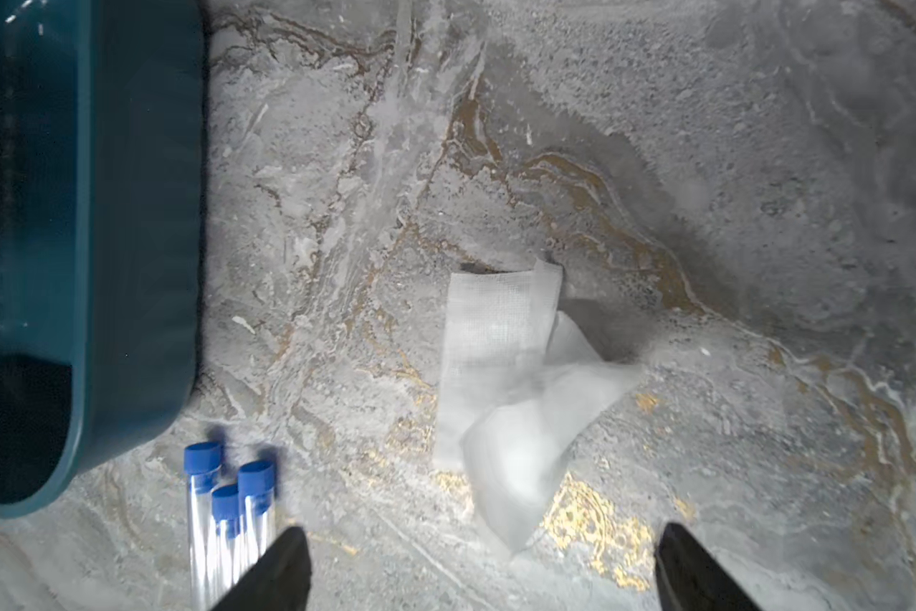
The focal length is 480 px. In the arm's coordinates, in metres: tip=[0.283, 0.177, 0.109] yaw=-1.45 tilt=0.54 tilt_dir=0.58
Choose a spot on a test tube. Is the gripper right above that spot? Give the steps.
Test tube: at (204, 453)
Spot straight below the gripper: (554, 421)
Error right in the picture ≈ -0.166 m
Error up in the picture ≈ -0.025 m
Picture right, in the arm's axes = (cos(yaw), sin(yaw)) = (cos(-1.45), sin(-1.45)) = (0.121, -0.993)
Picture up, in the arm's axes = (-sin(yaw), cos(yaw)) = (0.993, 0.121)
Move = error right * picture right + error up * picture up = -0.166 * (0.121, -0.993) + (-0.025) * (0.993, 0.121) = (-0.045, 0.162) m
Target = tip + move = (0.283, 0.177) + (-0.045, 0.162) = (0.238, 0.339) m
Length of the move = sqrt((-0.045)^2 + 0.162^2) = 0.168 m
Lined up (within 0.02 m)? 0.168 >= 0.02, so no
